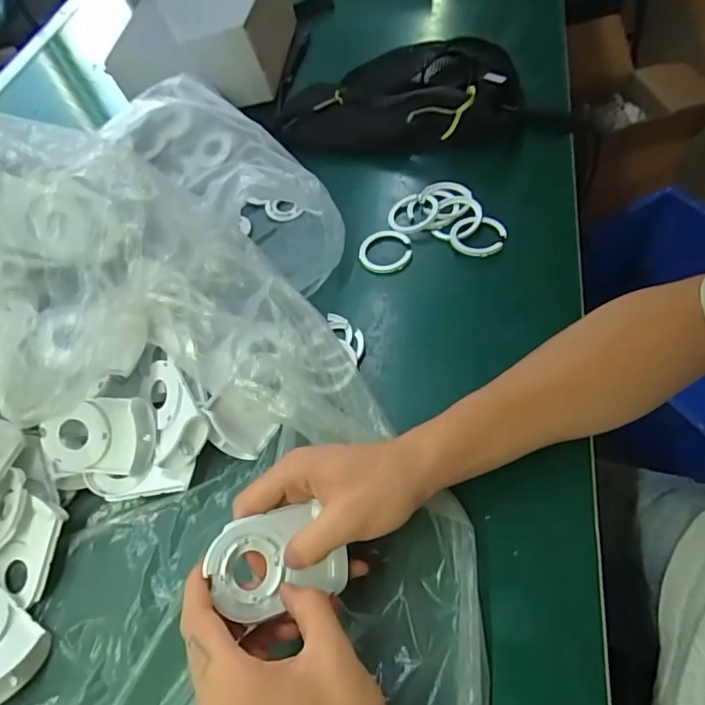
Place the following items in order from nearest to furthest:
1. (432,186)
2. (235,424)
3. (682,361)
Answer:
(682,361) < (235,424) < (432,186)

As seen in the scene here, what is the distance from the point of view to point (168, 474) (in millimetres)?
408

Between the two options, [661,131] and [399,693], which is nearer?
[399,693]

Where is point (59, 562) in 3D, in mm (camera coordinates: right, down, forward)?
(-217, 155, 383)

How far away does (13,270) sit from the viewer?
1.363ft

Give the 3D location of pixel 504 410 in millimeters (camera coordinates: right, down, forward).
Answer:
(94, 36, 323)

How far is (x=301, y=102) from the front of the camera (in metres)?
0.610

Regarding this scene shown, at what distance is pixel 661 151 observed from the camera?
1311 millimetres

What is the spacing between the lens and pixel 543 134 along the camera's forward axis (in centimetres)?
57.1

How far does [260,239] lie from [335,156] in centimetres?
14.2

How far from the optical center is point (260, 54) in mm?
866

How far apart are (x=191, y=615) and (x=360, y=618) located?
0.374ft

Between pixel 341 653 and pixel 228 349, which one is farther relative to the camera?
pixel 228 349

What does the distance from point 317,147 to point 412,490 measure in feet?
1.419

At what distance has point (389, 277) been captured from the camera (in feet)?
1.619

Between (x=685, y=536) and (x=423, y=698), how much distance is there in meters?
0.301

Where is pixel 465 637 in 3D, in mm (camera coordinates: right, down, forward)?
(65, 164, 300)

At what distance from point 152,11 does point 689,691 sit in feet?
3.332

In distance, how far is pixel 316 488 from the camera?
12.26 inches

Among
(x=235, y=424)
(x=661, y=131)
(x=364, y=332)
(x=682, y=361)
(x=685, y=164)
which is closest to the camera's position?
(x=682, y=361)

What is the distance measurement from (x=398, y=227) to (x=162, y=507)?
1.092 ft

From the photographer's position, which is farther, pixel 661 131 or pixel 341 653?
pixel 661 131

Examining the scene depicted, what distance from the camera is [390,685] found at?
30.4cm
